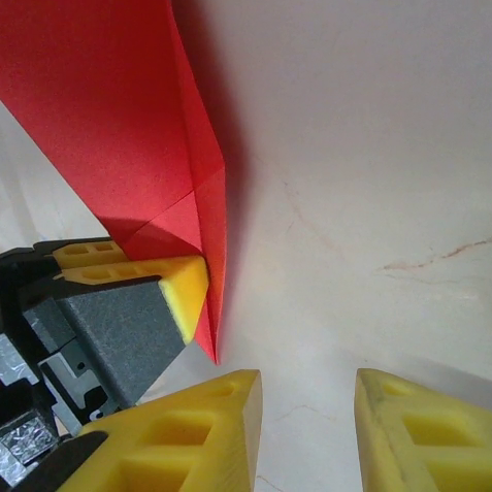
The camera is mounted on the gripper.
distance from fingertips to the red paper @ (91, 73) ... 13 cm
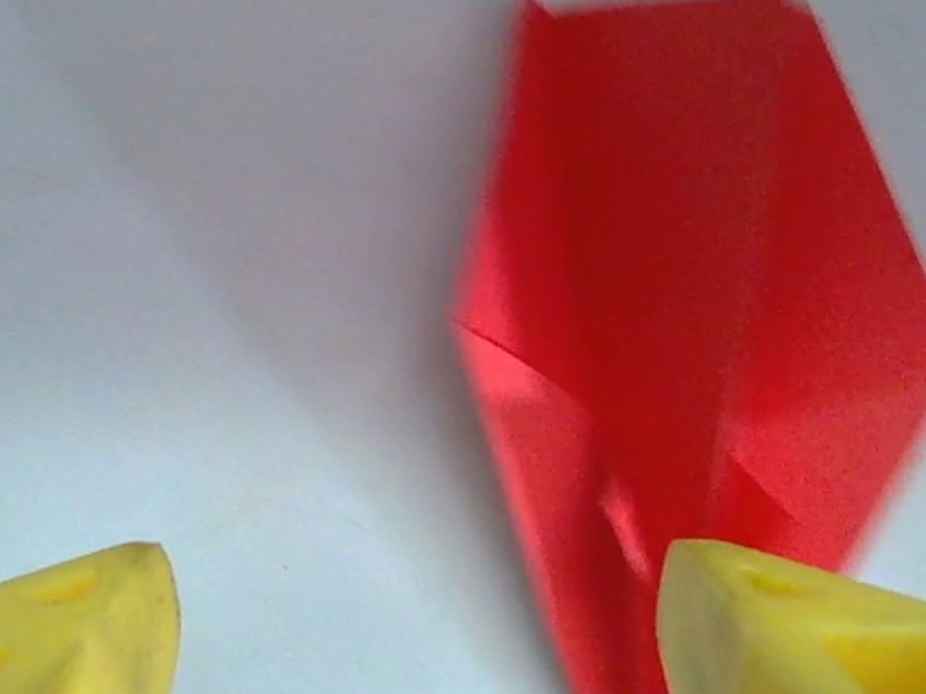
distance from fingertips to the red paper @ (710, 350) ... 10 cm
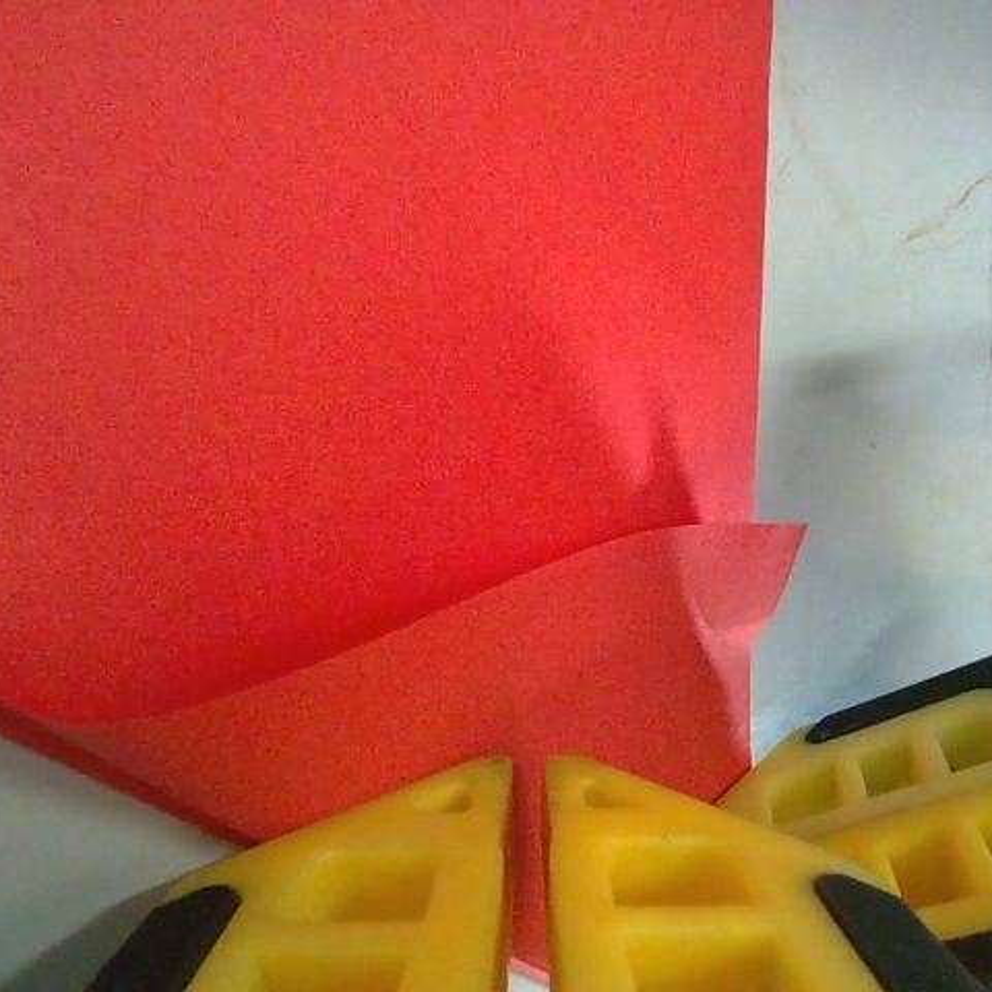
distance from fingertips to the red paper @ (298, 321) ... 6 cm
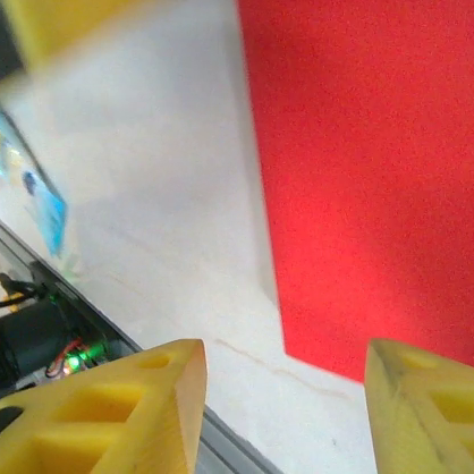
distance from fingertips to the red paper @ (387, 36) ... 9 cm
